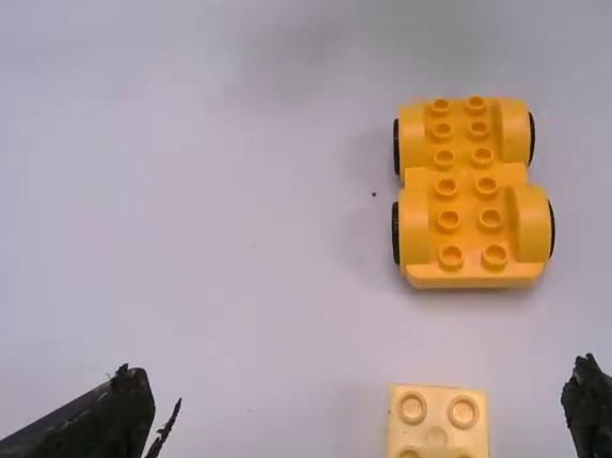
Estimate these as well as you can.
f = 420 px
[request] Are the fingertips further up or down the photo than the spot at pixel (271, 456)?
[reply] up
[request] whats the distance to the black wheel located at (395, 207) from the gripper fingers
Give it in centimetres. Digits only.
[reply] 9.1
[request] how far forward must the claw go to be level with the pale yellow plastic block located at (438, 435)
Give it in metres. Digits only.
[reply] 0.020
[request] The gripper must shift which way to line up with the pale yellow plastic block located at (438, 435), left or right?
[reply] right
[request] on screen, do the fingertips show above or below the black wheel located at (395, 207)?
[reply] below
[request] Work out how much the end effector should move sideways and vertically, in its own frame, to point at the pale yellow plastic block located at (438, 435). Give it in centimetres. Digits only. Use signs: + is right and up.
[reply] 2.7, -4.0
